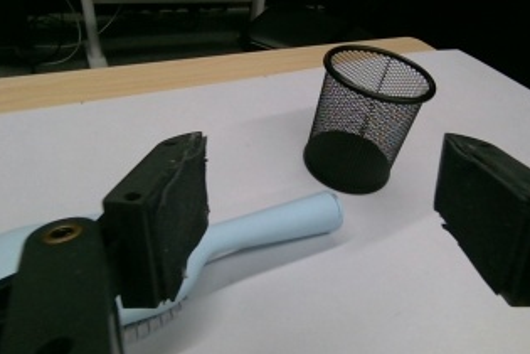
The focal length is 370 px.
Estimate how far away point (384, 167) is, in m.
0.311
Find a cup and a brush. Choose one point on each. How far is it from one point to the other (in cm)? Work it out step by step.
Cup: pixel (369, 115), depth ≈ 26.8 cm
Brush: pixel (280, 223), depth ≈ 24.6 cm
Offset in the image plane ≈ 9.9 cm
Depth offset = 26.8 - 24.6 = 2.2 cm
Distance = √(offset in the image plane² + depth offset²) = √(9.9² + 2.2²) = 10.1 cm
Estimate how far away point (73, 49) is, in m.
1.598
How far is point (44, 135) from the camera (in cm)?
30.3
